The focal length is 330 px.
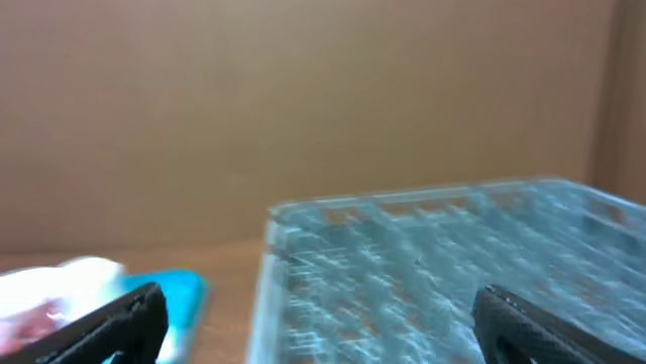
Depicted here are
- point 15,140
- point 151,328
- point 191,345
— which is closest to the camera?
point 151,328

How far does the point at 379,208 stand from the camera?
537mm

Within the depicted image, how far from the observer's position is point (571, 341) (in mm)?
61

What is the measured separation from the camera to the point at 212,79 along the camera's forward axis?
583 mm

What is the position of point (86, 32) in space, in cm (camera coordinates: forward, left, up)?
(56.9, 41.0, 25.9)

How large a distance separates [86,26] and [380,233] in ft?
2.034

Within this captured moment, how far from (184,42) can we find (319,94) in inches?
9.92

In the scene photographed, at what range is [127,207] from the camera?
25.92 inches

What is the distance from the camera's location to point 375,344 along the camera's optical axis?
368mm

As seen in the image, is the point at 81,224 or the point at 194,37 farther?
the point at 81,224

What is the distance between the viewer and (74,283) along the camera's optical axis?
0.466 m

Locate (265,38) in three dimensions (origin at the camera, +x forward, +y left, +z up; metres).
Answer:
(0.563, 0.093, 0.244)

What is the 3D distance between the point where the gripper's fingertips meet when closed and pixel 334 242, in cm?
45.8

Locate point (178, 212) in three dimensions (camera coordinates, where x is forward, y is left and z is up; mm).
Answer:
(658, 286, -65)

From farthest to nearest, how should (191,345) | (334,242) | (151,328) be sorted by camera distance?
(334,242), (191,345), (151,328)

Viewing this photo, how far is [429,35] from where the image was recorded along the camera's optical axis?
21.76 inches

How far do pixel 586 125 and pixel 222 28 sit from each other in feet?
2.198

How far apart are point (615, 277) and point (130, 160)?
0.797m

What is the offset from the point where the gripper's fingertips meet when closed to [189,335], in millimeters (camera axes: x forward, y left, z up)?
(327, 169, -165)

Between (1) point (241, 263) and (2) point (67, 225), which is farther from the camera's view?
(2) point (67, 225)

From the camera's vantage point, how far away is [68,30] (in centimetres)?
56.9

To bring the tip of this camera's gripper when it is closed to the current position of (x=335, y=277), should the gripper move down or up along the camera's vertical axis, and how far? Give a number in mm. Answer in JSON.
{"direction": "down", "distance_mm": 112}

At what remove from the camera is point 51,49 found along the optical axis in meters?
0.578

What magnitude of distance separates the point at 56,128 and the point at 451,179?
760 millimetres

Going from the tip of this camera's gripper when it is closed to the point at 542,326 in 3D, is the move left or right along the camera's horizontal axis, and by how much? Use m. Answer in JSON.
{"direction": "right", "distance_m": 0.047}

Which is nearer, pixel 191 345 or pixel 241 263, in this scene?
pixel 191 345

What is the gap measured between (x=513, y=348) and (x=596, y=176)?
715 millimetres
